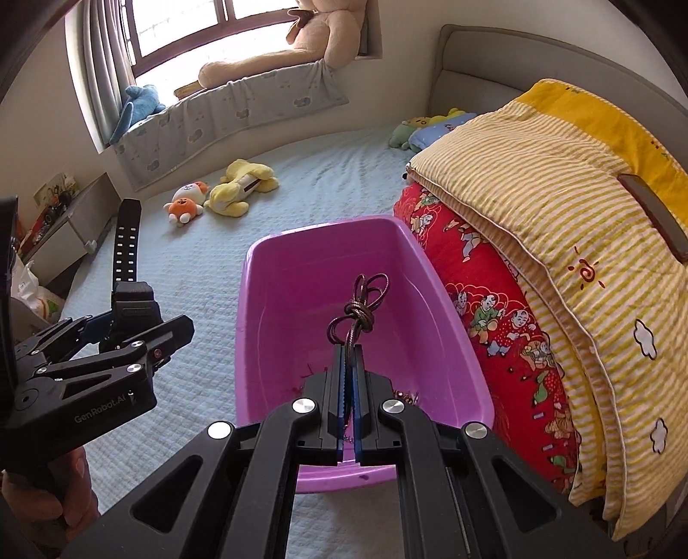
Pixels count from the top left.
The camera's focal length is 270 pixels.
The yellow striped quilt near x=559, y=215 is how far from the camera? 19.2 centimetres
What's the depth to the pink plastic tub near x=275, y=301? 44.5 centimetres
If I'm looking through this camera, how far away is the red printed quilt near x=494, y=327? 27.9 centimetres
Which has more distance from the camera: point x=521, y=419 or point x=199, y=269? point x=199, y=269
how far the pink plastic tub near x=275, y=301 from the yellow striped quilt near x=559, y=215 42.9 centimetres
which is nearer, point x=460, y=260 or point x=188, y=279 point x=460, y=260
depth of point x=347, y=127 114.7 centimetres
